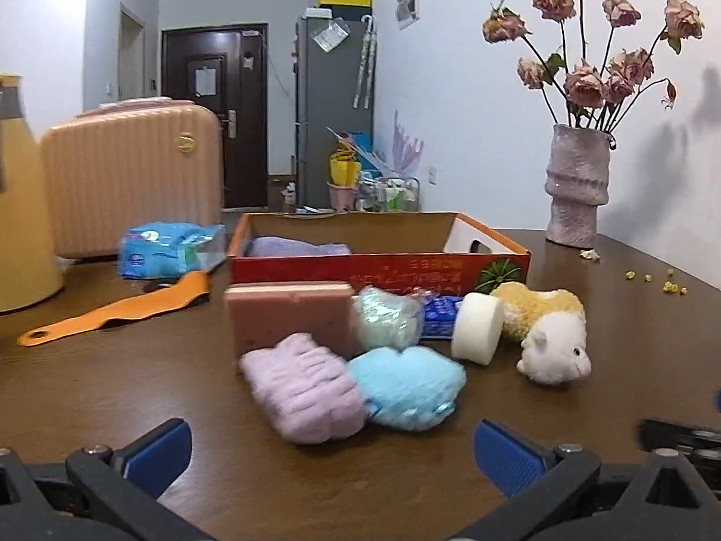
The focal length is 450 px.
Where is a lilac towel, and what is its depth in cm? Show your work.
Pixel: (301, 384)
Edges: (265, 411), (347, 371)
Span in the image = sqrt((347 - 265)**2 + (411 - 371)**2) = 91 px
Physical span ~ 6.0 cm
Distance = focal length * physical span / span in the image = 450 * 6.0 / 91 = 29.7 cm
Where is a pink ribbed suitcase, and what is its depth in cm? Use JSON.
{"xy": [122, 167], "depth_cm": 59.7}
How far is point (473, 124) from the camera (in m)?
1.578
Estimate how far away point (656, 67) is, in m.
0.651
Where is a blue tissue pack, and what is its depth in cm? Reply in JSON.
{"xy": [156, 249], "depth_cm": 55.5}
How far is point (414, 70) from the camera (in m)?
2.129
